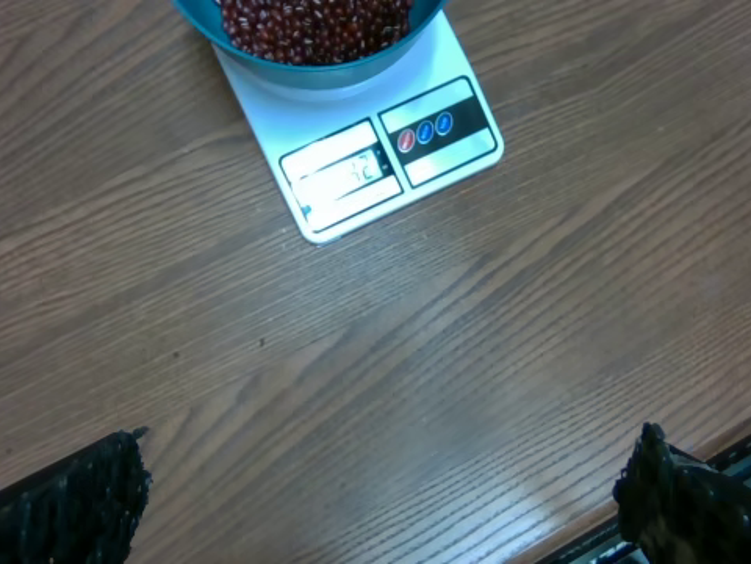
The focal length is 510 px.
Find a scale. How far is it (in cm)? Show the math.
Position in the image: (370, 143)
Opposite edges: (261, 150), (465, 55)
Apparent size = √((465 − 261)² + (150 − 55)²) = 225 px
Actual size ≈ 15.3 cm
Depth = focal length × actual size ÷ apparent size = 510 × 15.3 ÷ 225 = 34.7 cm
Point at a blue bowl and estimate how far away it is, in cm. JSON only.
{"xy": [338, 75], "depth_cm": 28.0}
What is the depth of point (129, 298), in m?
0.342
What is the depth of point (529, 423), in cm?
35.4
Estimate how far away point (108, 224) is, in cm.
34.4
